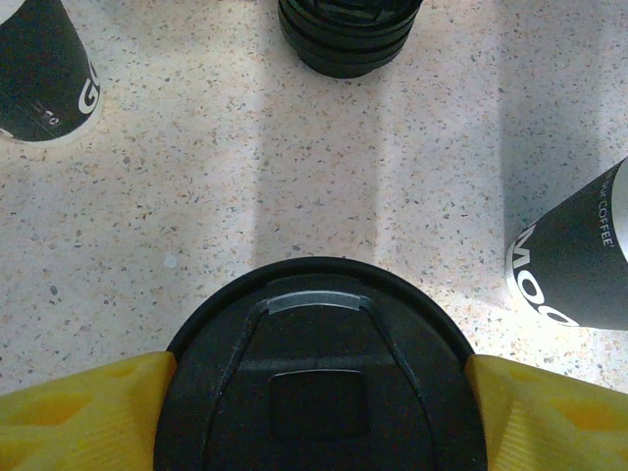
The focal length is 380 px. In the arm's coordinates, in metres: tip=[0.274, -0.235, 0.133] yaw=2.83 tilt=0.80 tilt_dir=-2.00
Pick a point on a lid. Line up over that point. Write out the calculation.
Lid: at (316, 383)
Where the gripper would land: (319, 375)
Offset right in the image ≈ -0.002 m
Offset up in the image ≈ -0.002 m
Image right, in the arm's axes = (cos(yaw), sin(yaw)) = (cos(2.83), sin(2.83)) = (-0.952, 0.307)
Image up, in the arm's axes = (-sin(yaw), cos(yaw)) = (-0.307, -0.952)
Move = offset right × image right + offset up × image up = -0.002 × (-0.952, 0.307) + (-0.002) × (-0.307, -0.952) = (0.003, 0.001) m
New position = tip + move = (0.274, -0.235) + (0.003, 0.001) = (0.277, -0.234) m
Length of the move = √(0.003² + 0.001²) = 0.003 m
Already lined up (within 0.02 m)? 0.003 < 0.02, so yes
